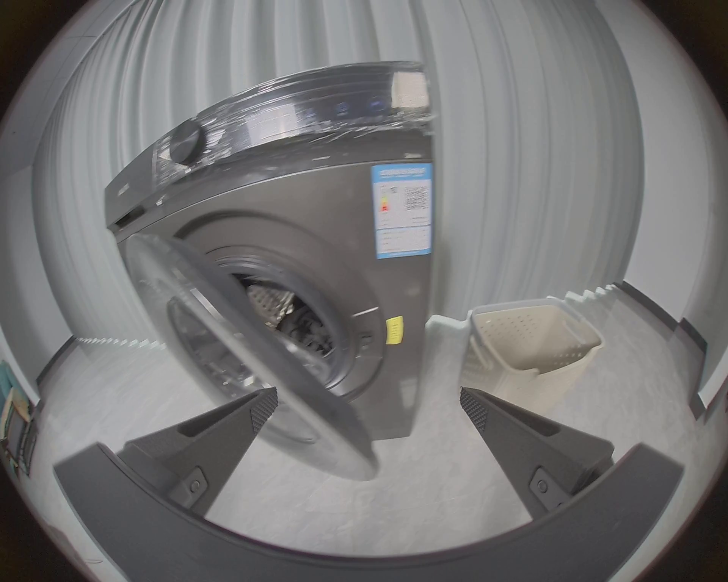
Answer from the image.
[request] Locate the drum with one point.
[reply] x=291, y=318
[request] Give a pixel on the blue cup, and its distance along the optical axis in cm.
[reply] I can't find the blue cup in this picture.
